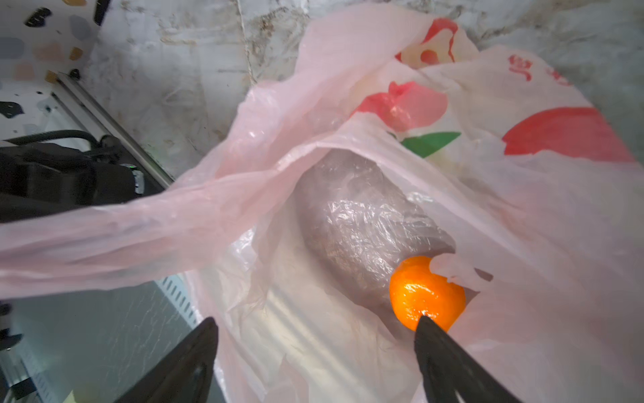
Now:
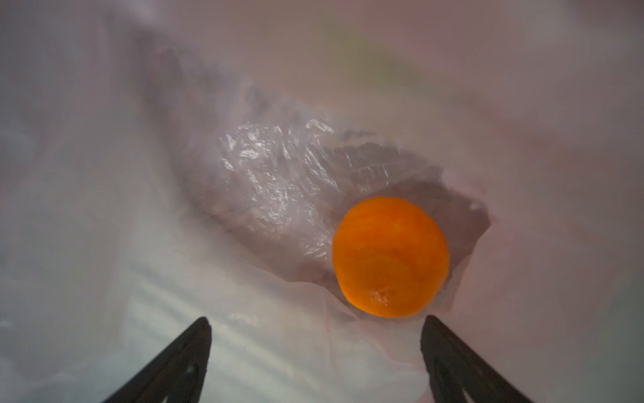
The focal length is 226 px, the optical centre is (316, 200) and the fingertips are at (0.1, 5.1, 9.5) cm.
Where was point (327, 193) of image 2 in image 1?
[388, 248]
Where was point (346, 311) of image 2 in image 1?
[393, 334]
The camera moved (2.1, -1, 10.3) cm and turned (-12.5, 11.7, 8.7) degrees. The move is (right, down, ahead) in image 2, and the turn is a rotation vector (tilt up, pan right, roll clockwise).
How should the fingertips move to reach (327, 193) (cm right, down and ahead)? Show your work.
Same point in image 1: (388, 248)
Lens distortion: small
Corrected for the turn = (388, 248) rotated by (12.5, -11.7, -8.7) degrees = (341, 190)
Shift in x = 341 − 327 = 14 px
Pixels from centre = 341 − 316 = 25 px
Depth = (focal length × move right − pixels from centre × move ahead) ÷ shift = (226 × 2.1 − 25 × 10.3) ÷ 14 = (474.6 − 257.5) ÷ 14 = 217.1 ÷ 14 = 15.5 cm
Right of the camera = (x − centre x) × depth ÷ focal length = (327 − 316) × 15.5 ÷ 226 = 0.8 cm
Down from the camera = (y − centre y) × depth ÷ focal length = (193 − 200) × 15.5 ÷ 226 = -0.5 cm
Offset = (right, down, depth) − fingertips = (0.8, -0.5, 15.5) − (0.1, 5.1, 9.5) = (0.7, -5.6, 6.0) cm
If I closed now, would that point be between the fingertips? no
